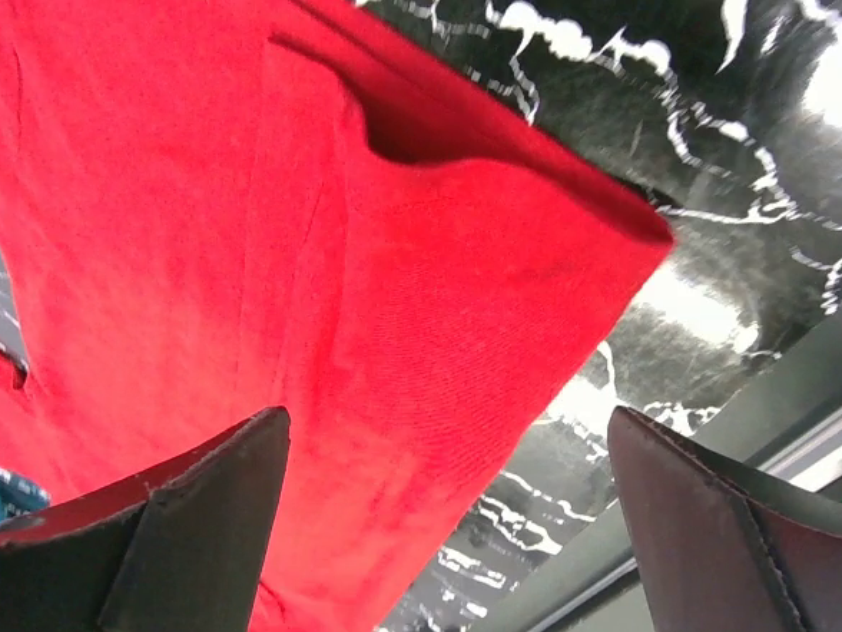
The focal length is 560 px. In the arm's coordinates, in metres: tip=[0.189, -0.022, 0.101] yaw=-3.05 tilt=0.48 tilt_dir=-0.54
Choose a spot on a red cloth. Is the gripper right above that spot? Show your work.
Red cloth: pixel (262, 207)
Spot straight below the gripper: (536, 284)
Gap right in the image: about -0.125 m
Gap up in the image: about 0.015 m
Image right, in the arm's axes = (cos(yaw), sin(yaw)) = (cos(-3.05), sin(-3.05)) = (-0.996, -0.091)
Image up, in the arm's axes = (-sin(yaw), cos(yaw)) = (0.091, -0.996)
Move = gap right * image right + gap up * image up = -0.125 * (-0.996, -0.091) + 0.015 * (0.091, -0.996) = (0.126, -0.004) m
Target = tip + move = (0.189, -0.022) + (0.126, -0.004) = (0.315, -0.026) m
Length of the move = sqrt(0.126^2 + (-0.004)^2) = 0.126 m
Lined up (within 0.02 m)? 0.126 >= 0.02, so no
